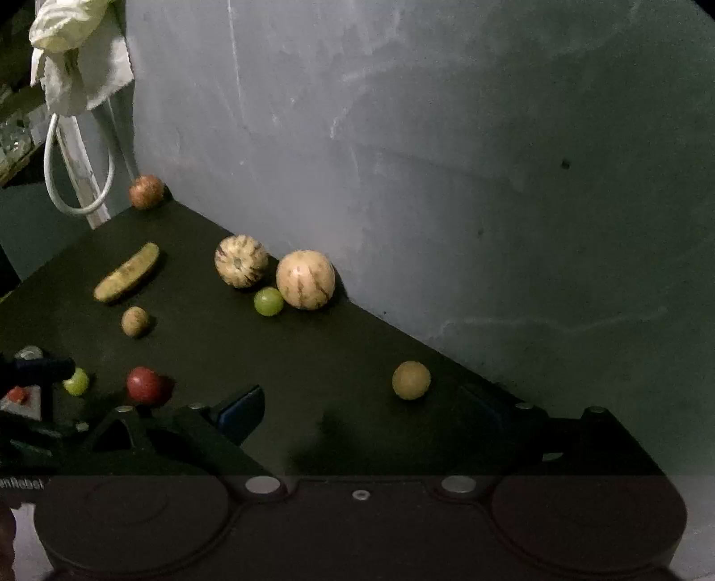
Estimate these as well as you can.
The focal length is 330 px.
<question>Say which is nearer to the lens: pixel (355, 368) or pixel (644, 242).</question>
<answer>Pixel (644, 242).</answer>
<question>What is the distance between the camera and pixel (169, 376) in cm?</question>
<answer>24.9 cm.</answer>
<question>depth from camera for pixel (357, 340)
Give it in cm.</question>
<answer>27.7 cm.</answer>
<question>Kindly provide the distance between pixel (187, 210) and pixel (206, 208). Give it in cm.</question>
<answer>6.9 cm.</answer>
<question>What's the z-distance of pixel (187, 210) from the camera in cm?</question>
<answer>46.0 cm.</answer>
